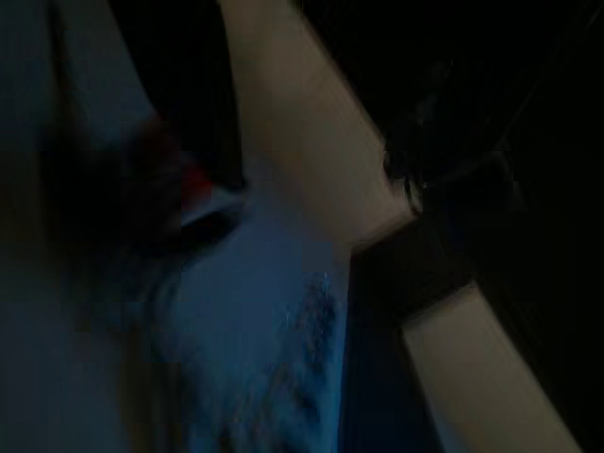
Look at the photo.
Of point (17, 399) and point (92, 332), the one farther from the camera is point (92, 332).
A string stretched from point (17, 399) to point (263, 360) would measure 14 centimeters.
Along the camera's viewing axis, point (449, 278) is 81 centimeters out.
